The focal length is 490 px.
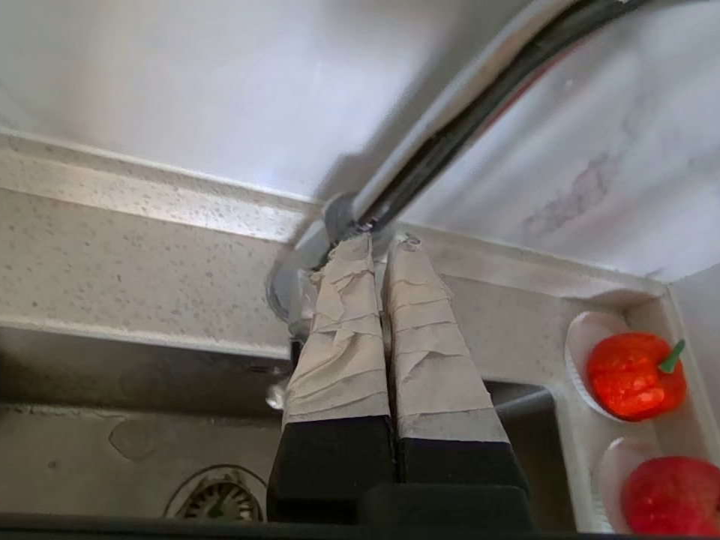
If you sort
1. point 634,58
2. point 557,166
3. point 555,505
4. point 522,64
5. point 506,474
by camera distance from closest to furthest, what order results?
point 506,474, point 522,64, point 634,58, point 557,166, point 555,505

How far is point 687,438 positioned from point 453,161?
375mm

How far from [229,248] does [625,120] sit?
0.888 feet

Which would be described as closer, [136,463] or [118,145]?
[118,145]

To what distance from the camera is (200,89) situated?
260mm

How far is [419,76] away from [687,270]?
1.169ft

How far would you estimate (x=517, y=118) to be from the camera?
282 mm

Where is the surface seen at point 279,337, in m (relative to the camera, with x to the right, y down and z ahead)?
(-0.060, 0.049, 0.354)

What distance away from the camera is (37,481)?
15.95 inches

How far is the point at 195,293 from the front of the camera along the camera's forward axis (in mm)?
341

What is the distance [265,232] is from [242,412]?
218 mm

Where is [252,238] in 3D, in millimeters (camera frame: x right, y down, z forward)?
(-85, -25, 378)

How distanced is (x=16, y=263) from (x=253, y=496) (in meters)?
0.32

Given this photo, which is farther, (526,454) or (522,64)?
(526,454)

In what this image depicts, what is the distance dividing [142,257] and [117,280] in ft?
0.08

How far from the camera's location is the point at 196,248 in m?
0.35

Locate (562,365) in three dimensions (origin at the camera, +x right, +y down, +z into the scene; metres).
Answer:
(0.184, 0.087, 0.458)

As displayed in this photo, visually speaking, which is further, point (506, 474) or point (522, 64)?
point (522, 64)

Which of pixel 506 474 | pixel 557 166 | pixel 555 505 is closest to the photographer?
pixel 506 474

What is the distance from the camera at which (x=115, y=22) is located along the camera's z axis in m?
0.22

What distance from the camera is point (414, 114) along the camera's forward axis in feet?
0.93

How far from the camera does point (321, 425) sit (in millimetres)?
79

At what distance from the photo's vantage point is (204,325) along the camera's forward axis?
1.095ft
